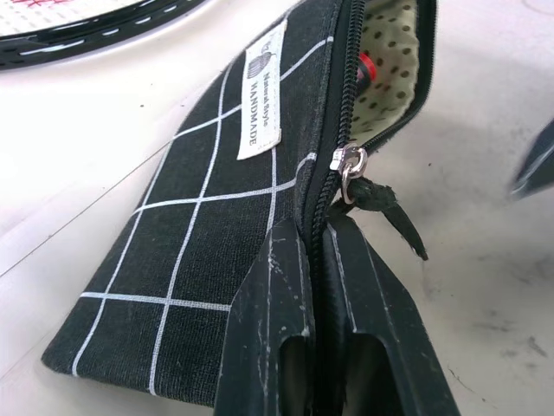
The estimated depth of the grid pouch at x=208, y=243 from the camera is 13 cm.
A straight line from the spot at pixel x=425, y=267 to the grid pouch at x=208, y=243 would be 10 cm long.
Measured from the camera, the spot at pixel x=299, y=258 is 7 cm away.
